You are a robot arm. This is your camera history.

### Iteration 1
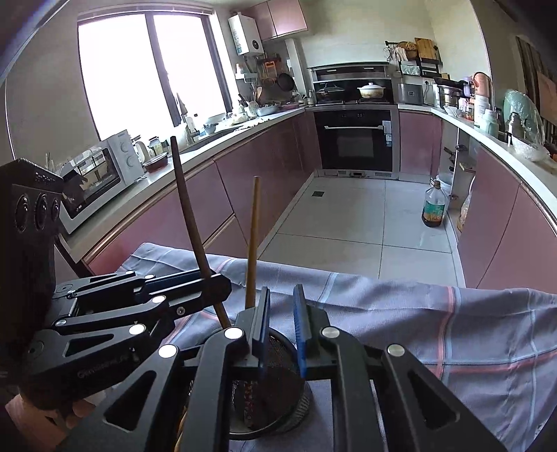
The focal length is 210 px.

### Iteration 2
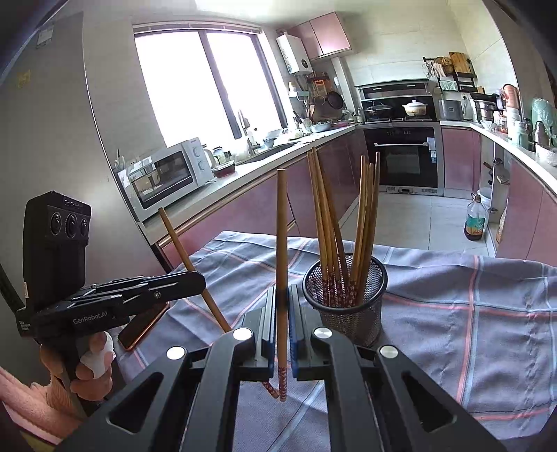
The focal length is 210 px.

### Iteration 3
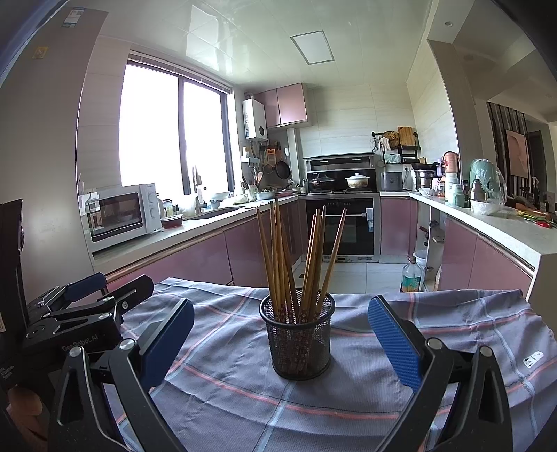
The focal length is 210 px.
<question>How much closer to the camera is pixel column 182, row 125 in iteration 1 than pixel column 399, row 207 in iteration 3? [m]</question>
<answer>0.75 meters.</answer>
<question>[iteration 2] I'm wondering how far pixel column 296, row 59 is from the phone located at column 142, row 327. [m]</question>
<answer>2.66 meters.</answer>
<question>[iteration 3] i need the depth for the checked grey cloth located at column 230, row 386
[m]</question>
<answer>0.23 meters.</answer>
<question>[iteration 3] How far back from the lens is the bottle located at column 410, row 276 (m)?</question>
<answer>1.45 meters.</answer>
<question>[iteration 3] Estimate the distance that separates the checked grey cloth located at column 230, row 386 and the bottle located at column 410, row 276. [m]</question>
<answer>1.65 meters.</answer>
